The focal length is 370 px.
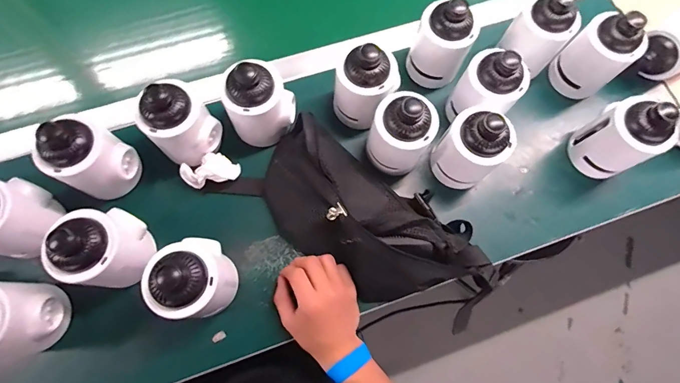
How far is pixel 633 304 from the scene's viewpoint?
1.256m

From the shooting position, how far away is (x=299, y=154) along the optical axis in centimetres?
47.1

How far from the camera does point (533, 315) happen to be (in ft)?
4.091

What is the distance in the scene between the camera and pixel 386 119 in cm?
43.4

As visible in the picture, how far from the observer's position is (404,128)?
42.4 centimetres

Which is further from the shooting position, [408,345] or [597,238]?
[597,238]

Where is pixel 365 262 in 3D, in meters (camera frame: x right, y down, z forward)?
(0.031, 0.084, 0.438)

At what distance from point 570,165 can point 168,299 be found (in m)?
0.552

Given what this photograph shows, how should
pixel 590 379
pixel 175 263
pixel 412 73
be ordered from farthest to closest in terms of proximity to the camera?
pixel 590 379
pixel 412 73
pixel 175 263

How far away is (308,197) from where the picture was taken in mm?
457

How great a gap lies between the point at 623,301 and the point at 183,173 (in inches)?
57.51

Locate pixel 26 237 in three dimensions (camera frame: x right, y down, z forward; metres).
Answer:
(-0.368, 0.054, 0.433)

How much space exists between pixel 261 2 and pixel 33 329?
2.644ft

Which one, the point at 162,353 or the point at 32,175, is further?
the point at 32,175

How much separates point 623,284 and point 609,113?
1.116 meters

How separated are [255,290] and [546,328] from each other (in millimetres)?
1184

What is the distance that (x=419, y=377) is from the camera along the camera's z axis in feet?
4.144

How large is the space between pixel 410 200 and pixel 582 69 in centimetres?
30.9

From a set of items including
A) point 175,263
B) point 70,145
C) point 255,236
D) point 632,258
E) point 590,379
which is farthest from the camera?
point 632,258

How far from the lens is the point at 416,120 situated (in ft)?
1.369

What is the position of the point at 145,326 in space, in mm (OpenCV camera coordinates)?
(-229, 159, 435)

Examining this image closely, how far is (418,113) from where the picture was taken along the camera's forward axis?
41.6cm

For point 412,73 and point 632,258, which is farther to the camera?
point 632,258
